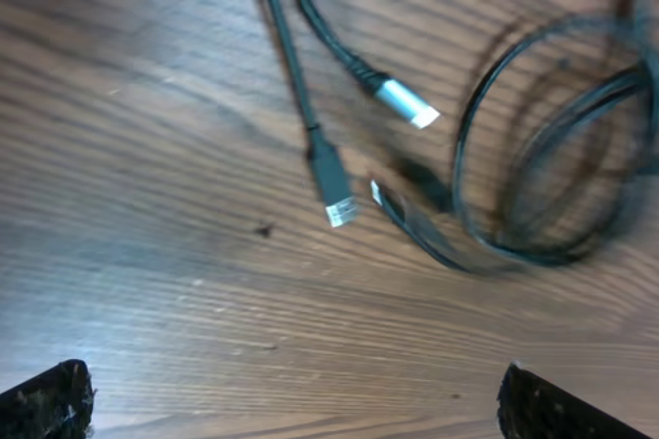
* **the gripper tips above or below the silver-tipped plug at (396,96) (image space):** below
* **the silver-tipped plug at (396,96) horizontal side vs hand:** right
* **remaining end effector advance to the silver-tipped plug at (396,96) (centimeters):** 12.6
